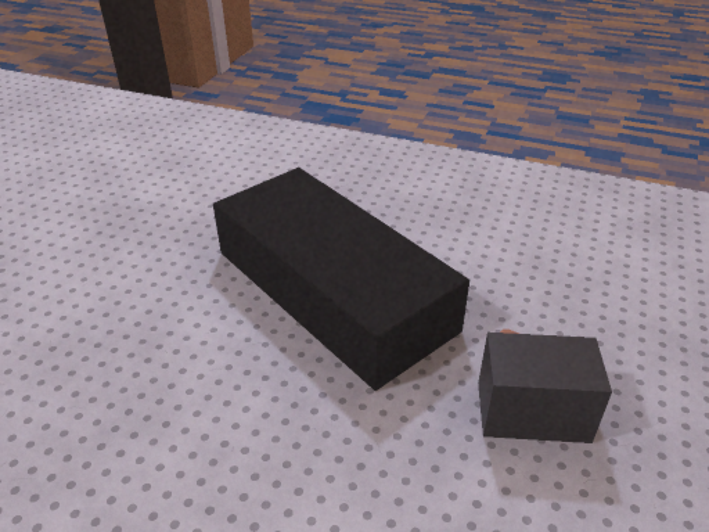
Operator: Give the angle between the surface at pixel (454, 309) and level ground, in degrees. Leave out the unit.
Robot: 90
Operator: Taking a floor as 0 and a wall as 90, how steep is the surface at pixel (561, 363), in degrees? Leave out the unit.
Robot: 0
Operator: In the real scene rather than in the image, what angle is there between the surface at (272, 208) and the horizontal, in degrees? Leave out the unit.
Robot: 0
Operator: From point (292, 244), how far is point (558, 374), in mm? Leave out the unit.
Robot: 196
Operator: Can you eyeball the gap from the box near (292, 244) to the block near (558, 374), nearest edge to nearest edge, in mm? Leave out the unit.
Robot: 38
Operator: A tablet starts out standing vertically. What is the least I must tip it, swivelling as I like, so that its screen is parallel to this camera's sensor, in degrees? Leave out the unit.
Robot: 40
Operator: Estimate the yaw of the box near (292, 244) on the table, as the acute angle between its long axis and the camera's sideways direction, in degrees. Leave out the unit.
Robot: 50
